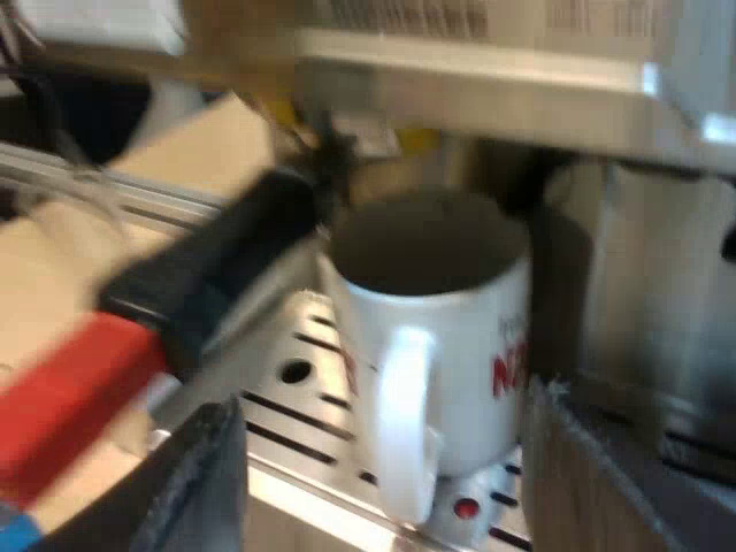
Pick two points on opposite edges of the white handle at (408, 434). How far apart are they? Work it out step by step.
True size ≈ 7.4 cm
Opposite edges: (408, 327), (408, 521)
Size in pixels = 521 − 327 = 194 px
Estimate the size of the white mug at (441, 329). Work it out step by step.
True size ≈ 12.8 cm
Opposite edges: (411, 196), (473, 469)
Size in pixels = √((473 − 411)² + (469 − 196)²) = 280 px
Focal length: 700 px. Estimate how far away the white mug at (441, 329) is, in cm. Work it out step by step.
Depth = focal length × true size / size in pixels = 700 × 12.8 / 280 = 32.0 cm
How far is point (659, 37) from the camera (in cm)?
13.1
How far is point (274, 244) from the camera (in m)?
0.247
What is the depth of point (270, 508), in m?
0.334
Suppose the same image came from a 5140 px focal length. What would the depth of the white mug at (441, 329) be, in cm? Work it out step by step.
Depth = focal length × true size / size in pixels = 5140 × 12.8 / 280 = 235.0 cm
